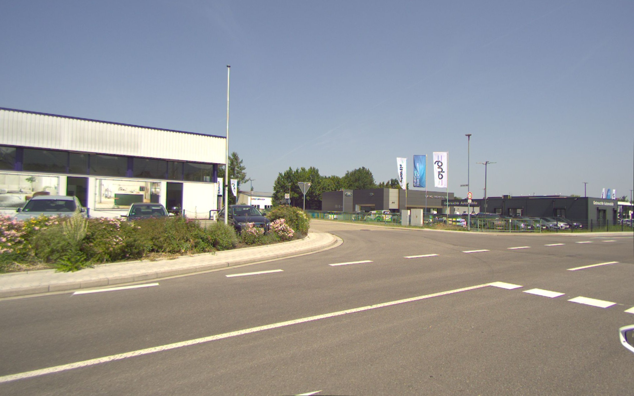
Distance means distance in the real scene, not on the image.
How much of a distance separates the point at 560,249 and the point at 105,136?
86.8 ft

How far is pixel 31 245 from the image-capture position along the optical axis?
27.2 feet

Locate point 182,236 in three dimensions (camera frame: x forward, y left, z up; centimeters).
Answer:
(1031, 433, -110)

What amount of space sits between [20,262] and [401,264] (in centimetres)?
940

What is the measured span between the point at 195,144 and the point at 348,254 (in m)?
18.7

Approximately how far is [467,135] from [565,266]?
19.7m

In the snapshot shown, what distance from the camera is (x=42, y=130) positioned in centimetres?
2057

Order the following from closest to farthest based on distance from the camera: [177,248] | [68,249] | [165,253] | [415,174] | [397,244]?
[68,249] < [165,253] < [177,248] < [397,244] < [415,174]

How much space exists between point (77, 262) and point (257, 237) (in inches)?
238

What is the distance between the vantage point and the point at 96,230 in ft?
28.9

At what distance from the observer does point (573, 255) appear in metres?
10.5

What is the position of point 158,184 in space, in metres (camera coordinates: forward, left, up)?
(24.41, 12.08, 1.17)

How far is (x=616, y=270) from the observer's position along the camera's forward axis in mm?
7843

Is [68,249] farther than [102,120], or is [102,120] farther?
[102,120]

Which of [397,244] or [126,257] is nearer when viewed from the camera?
[126,257]

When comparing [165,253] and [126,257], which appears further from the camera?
[165,253]

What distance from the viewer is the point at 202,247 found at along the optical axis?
10819 millimetres

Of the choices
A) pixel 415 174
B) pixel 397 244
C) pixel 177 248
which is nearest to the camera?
pixel 177 248

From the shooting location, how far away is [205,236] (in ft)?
36.0

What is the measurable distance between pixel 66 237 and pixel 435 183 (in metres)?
32.2

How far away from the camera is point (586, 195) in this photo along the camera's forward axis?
138 ft

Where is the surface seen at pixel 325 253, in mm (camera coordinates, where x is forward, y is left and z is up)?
(11331, -210, -1778)

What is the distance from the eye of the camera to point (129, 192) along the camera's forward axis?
23445mm
